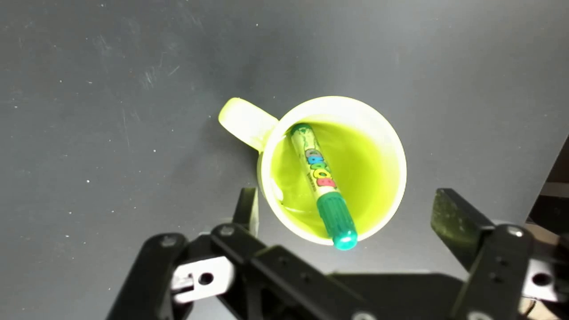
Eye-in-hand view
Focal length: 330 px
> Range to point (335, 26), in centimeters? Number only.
29.0
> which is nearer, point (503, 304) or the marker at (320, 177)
point (503, 304)
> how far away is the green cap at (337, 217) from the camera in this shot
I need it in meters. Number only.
0.184
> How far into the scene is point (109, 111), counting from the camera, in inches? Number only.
10.4
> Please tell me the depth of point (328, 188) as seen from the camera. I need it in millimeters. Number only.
200
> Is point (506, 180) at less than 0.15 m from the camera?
no
